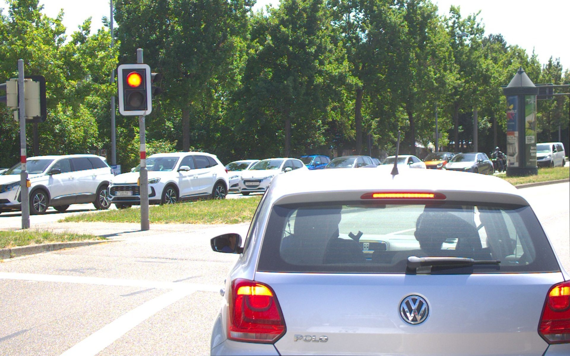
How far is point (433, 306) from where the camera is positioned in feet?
12.9

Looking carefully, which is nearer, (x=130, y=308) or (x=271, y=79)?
(x=130, y=308)

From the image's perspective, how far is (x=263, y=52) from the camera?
5376cm

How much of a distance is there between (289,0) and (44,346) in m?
56.0

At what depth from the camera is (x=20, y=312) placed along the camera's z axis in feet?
32.7

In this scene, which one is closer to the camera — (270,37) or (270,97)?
(270,97)

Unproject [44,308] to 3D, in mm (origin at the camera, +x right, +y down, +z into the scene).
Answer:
(-2423, 1353, 10322)

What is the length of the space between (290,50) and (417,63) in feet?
32.7

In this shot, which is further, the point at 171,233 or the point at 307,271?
the point at 171,233

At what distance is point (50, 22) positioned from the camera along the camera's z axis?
37.4m

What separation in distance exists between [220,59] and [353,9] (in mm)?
18487

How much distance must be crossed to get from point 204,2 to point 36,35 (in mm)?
10260

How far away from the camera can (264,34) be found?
55.3 meters

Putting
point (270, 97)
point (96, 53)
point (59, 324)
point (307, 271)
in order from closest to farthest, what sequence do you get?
point (307, 271) < point (59, 324) < point (96, 53) < point (270, 97)

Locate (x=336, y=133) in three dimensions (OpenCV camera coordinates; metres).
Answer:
(4.14, -3.11, 78.63)

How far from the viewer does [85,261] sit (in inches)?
575

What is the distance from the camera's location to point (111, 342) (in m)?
8.27

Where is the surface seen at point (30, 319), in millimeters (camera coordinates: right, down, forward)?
(-2358, 1341, 9492)

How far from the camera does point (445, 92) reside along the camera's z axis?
238 feet

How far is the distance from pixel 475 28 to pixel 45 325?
7354cm

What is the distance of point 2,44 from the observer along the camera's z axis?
39195 millimetres

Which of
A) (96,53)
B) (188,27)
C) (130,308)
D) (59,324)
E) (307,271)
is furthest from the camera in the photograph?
(188,27)

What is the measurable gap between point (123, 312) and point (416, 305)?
6463mm
